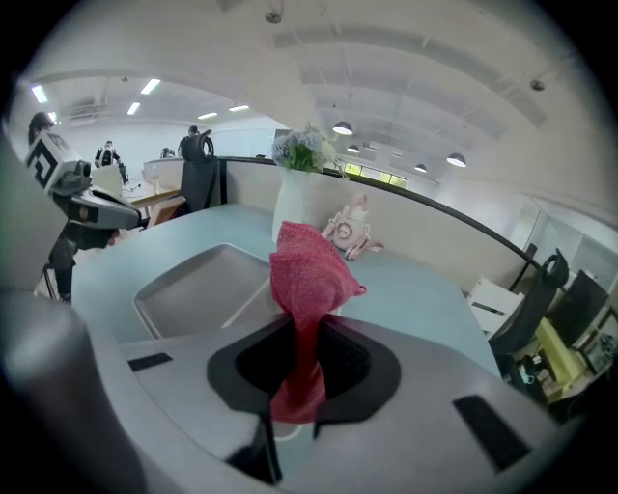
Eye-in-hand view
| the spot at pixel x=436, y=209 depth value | 45.3 centimetres |
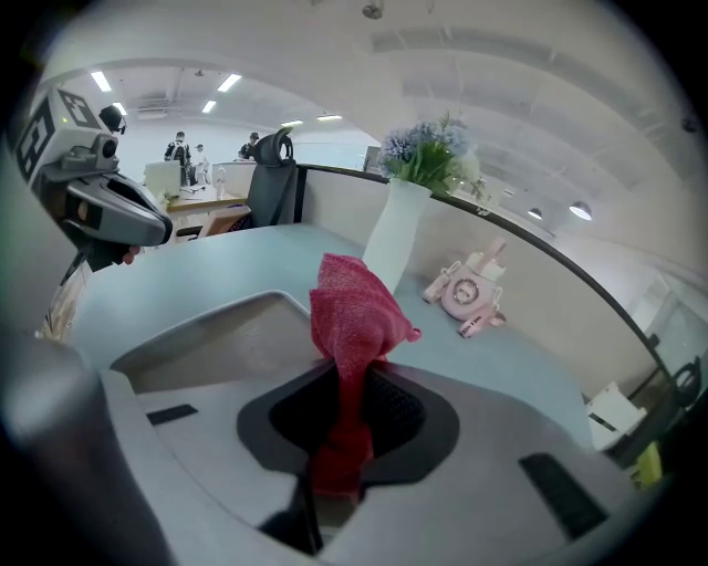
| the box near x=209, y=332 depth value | 11.6 centimetres |
